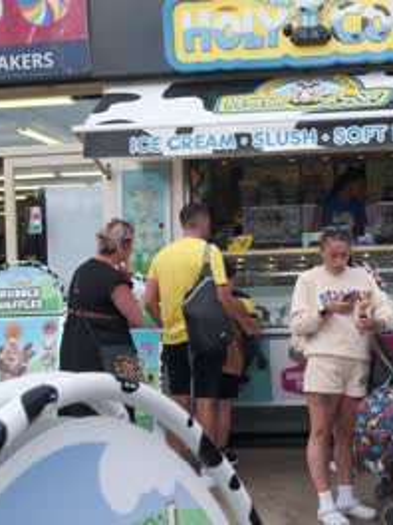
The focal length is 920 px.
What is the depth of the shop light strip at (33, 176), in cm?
801.6
